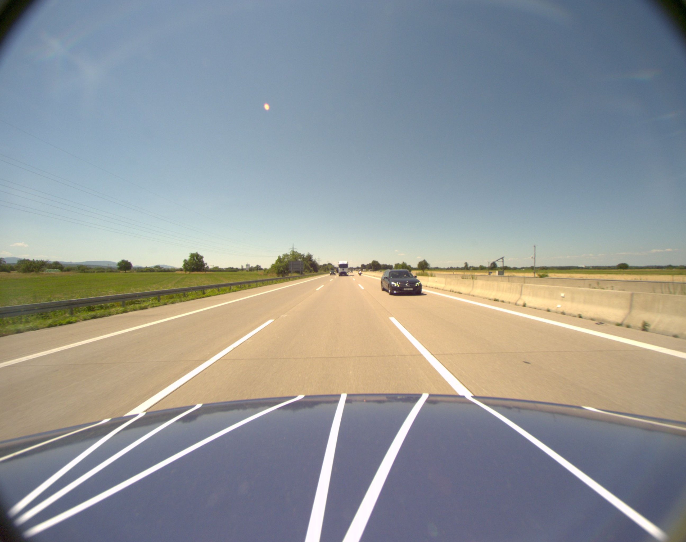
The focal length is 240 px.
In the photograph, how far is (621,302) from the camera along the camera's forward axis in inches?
232

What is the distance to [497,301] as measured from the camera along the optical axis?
411 inches

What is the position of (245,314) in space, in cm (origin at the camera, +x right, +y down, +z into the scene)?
(-395, 162, 961)

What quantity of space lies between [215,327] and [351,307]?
5.35m

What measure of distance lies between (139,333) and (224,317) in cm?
244

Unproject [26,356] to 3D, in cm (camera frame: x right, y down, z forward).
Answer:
(-686, 180, 520)

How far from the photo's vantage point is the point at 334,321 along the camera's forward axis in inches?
309

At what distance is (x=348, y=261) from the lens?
225 feet

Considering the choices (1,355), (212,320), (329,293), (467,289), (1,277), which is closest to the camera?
(1,355)

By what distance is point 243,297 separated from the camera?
1605 centimetres

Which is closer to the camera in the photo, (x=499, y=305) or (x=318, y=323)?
(x=318, y=323)

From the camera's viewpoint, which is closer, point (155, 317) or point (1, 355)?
point (1, 355)

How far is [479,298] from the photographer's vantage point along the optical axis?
11.8 m

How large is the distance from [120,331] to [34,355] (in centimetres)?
208

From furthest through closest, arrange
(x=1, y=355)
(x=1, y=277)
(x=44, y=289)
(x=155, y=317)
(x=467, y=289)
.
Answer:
(x=1, y=277)
(x=44, y=289)
(x=467, y=289)
(x=155, y=317)
(x=1, y=355)

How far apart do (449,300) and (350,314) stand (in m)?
5.74

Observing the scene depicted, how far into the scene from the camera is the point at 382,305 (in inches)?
430

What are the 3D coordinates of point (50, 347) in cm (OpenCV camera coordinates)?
(-714, 179, 586)

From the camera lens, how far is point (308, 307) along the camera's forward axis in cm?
1081

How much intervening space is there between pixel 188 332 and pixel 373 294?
10.3m

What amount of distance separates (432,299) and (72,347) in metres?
12.8

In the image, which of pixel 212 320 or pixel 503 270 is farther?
pixel 503 270

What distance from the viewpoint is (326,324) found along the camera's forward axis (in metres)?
7.50
